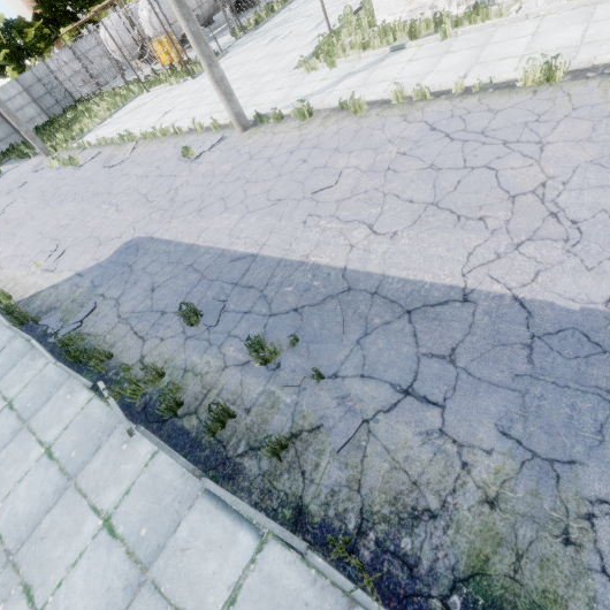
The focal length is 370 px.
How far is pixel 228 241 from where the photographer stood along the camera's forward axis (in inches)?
299

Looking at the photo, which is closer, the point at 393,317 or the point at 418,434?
the point at 418,434

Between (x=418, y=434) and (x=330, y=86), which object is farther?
(x=330, y=86)

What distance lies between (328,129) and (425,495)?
8452mm

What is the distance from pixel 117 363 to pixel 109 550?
298 cm

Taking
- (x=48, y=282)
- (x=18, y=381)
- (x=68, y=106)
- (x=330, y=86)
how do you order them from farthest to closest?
(x=68, y=106) → (x=330, y=86) → (x=48, y=282) → (x=18, y=381)

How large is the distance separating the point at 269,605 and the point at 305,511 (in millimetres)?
787

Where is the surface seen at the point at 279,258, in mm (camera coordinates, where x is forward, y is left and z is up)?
(6543, 457, 840)

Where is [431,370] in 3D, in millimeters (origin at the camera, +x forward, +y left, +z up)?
(4142, -1412, -720)

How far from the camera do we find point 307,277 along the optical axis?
5.91 m

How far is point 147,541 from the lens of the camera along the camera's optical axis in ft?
13.7

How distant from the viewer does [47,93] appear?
3149 cm

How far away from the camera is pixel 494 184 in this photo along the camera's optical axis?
5.61 metres

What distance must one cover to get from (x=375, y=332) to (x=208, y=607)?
3282 millimetres

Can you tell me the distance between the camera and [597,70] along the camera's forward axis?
641 centimetres

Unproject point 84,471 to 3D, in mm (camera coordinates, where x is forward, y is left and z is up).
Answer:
(5174, 3045, -2291)

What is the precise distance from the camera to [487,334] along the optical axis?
4.14 meters

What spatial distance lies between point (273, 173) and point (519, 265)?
6.08 metres

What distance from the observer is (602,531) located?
9.27ft

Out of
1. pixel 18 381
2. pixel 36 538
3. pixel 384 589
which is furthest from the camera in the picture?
pixel 18 381

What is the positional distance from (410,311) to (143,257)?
6.56 m

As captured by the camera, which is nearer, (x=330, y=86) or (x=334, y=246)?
(x=334, y=246)

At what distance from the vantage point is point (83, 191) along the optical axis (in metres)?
14.1
